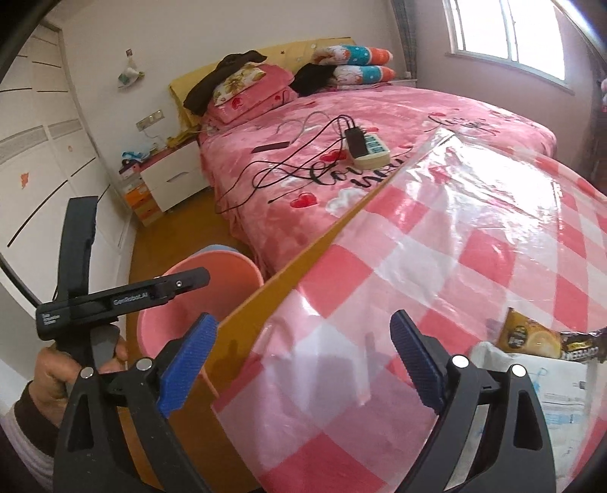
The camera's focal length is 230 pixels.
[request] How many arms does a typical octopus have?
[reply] A typical octopus has eight arms.
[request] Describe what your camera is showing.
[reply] A gripper is held in a bedroom, over a surface with a pink and white checked cover, with a bed, a basin and a window beyond.
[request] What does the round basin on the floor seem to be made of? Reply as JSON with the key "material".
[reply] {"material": "plastic"}
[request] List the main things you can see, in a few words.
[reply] Bed, pillows, folded bedding, cables, basin, checked tablecloth, snack wrappers, window
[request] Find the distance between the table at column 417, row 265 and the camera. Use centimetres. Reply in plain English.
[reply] Approximately 18.0 cm.
